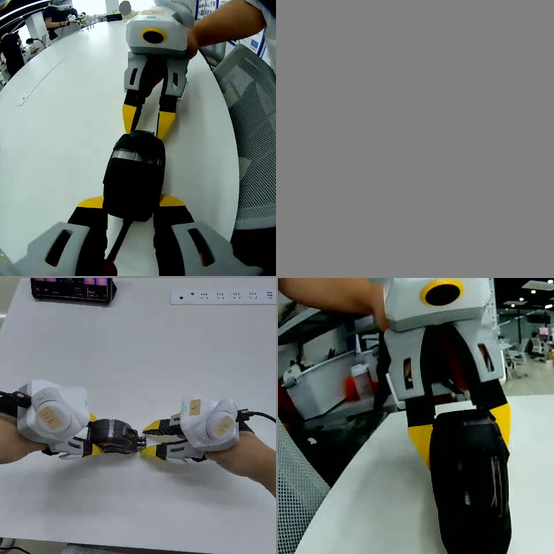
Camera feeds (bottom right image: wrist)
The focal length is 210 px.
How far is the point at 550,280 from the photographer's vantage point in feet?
11.03

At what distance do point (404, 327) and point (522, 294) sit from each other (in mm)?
5946

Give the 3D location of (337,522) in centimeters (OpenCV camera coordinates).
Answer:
(-8.8, 10.1, 19.2)

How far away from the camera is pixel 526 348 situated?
4745mm

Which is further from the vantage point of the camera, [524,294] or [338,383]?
[524,294]

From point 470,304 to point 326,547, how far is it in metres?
0.23

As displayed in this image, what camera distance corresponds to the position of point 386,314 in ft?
0.47

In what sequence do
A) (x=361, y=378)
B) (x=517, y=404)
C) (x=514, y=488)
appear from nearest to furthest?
1. (x=514, y=488)
2. (x=517, y=404)
3. (x=361, y=378)

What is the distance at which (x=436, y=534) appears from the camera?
0.491 ft

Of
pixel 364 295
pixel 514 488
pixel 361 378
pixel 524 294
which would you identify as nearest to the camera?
pixel 514 488

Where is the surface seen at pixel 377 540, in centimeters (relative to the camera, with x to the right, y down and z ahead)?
(-4.0, 10.1, 15.9)

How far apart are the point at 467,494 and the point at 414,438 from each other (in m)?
0.07

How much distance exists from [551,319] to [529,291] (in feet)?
3.36

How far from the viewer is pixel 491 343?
164mm

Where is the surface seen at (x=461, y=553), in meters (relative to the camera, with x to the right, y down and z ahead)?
(0.023, 0.081, 0.105)

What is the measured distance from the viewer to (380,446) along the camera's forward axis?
1.108ft

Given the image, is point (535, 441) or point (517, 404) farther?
point (517, 404)

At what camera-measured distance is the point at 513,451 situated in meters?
0.23

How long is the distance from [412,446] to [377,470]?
0.217 feet

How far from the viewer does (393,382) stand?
0.17 meters

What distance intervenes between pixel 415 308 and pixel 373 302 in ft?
0.34

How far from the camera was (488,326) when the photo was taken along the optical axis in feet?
0.54

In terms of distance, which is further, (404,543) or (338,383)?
(338,383)
